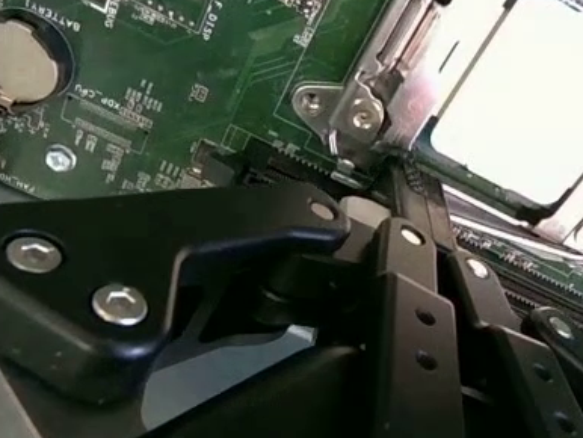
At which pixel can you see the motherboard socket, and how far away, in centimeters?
(379, 70), 13.8 centimeters

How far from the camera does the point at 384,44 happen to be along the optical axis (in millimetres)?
136

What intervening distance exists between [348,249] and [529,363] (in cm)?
4.0

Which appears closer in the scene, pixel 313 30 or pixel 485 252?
pixel 313 30

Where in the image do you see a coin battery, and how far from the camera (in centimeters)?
[18,55], 14.8 centimeters

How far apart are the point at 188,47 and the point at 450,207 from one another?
3.08 inches

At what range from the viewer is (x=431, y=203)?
0.458ft

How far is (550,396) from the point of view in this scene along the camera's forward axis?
0.085 metres

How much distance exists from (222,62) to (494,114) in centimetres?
6.7

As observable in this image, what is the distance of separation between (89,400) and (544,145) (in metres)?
0.115

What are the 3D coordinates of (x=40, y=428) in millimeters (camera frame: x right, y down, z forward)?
(-28, 24, 70)

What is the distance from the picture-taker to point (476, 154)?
0.143 metres

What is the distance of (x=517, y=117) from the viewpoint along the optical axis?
137 millimetres

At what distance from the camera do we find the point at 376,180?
0.155 m

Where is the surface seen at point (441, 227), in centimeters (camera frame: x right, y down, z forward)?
(3.4, 0.2, 13.2)

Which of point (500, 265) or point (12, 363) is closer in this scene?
point (12, 363)

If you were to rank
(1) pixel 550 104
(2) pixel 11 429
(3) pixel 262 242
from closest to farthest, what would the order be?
(2) pixel 11 429
(3) pixel 262 242
(1) pixel 550 104

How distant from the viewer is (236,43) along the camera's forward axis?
146mm

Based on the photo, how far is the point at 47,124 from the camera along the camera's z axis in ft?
0.541

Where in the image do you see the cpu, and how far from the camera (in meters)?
[559,101], 0.134 meters
